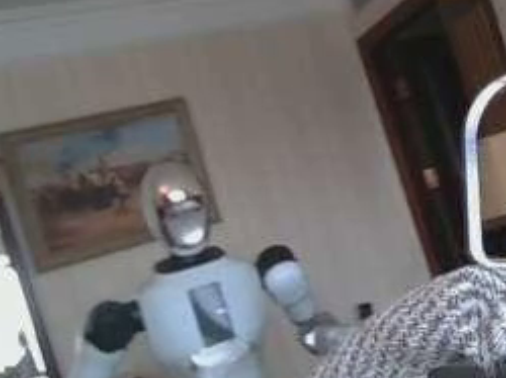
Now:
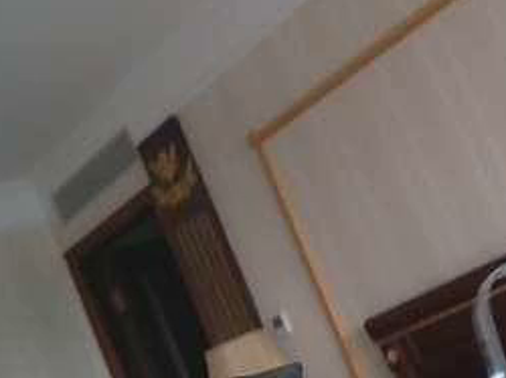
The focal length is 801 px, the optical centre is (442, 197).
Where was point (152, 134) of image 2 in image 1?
out of view
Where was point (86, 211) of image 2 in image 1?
[376, 0]
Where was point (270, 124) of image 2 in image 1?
out of view
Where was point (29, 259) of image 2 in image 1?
[327, 44]
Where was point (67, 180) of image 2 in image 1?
out of view
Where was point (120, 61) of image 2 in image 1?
out of view
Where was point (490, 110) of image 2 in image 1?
out of view
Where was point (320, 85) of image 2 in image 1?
out of view
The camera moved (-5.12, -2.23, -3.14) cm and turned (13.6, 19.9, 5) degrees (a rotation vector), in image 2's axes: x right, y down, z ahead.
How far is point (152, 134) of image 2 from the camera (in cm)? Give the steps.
In image 1: out of view, so can't triangulate
Depth by eye ≈ 330.6 cm
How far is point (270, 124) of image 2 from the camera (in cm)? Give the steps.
In image 1: out of view, so can't triangulate
Depth by eye ≈ 291.7 cm
